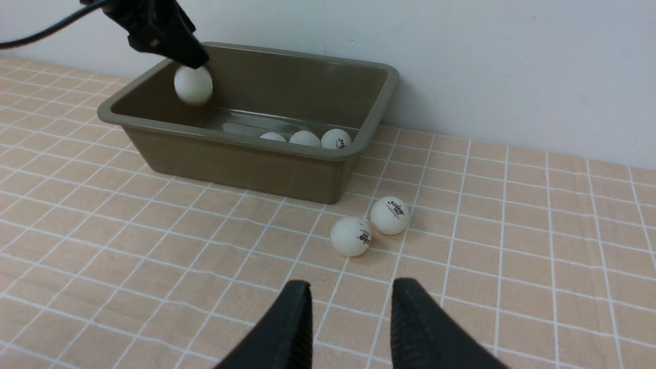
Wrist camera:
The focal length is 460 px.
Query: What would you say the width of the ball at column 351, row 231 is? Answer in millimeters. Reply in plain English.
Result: Around 40 mm across.
